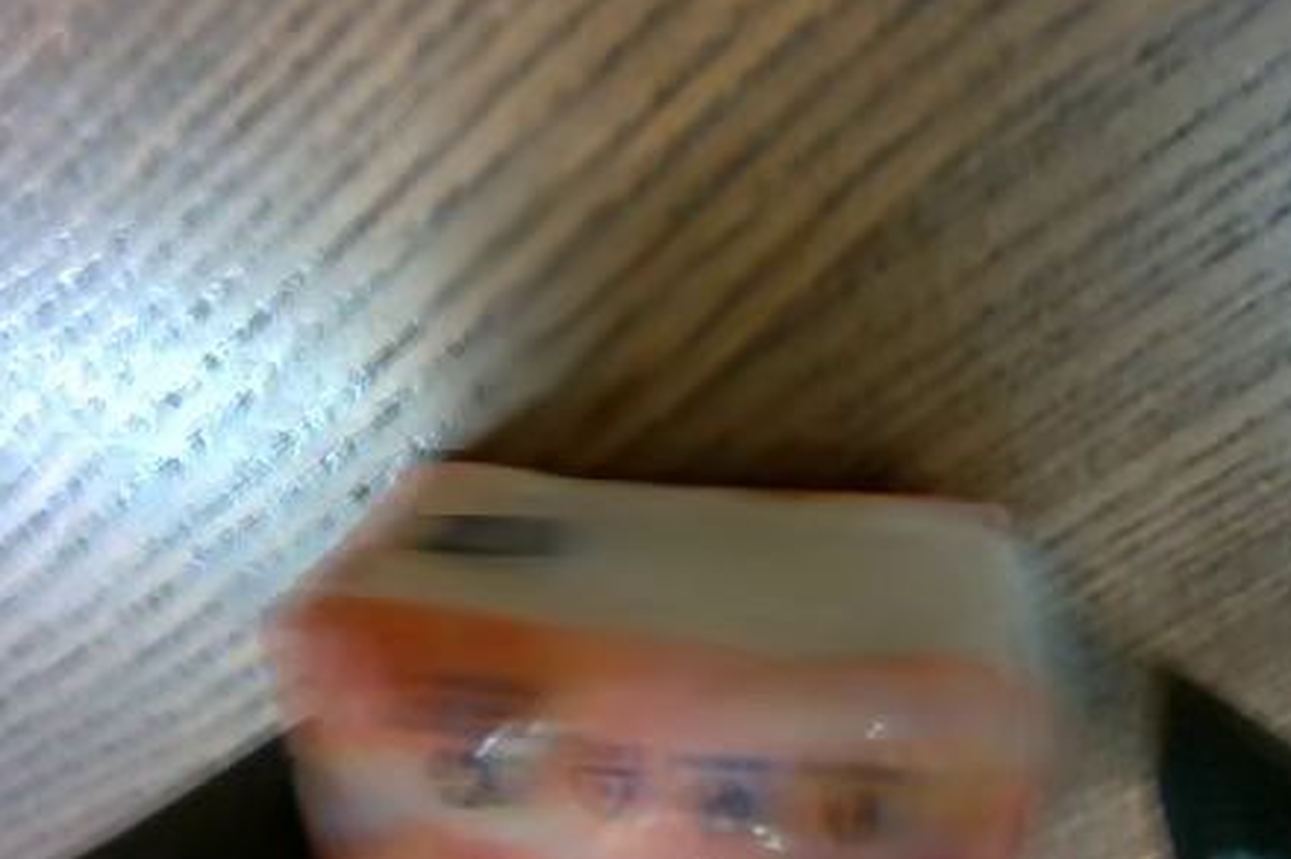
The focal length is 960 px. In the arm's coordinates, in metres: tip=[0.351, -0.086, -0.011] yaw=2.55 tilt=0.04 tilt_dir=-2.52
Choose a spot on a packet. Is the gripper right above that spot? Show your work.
Packet: at (677, 698)
Spot straight below the gripper: (783, 693)
Offset right in the picture ≈ -0.008 m
Offset up in the picture ≈ 0.022 m
Picture right, in the arm's axes = (cos(yaw), sin(yaw)) = (cos(2.55), sin(2.55)) = (-0.830, 0.558)
Picture up, in the arm's axes = (-sin(yaw), cos(yaw)) = (-0.558, -0.830)
Move = offset right · picture right + offset up · picture up = -0.008 · (-0.830, 0.558) + 0.022 · (-0.558, -0.830) = (-0.006, -0.023) m
New position = tip + move = (0.351, -0.086) + (-0.006, -0.023) = (0.345, -0.109) m
Distance to move = √((-0.006)² + (-0.023)²) = 0.024 m
Lined up (within 0.02 m)? 0.024 ≥ 0.02, so no
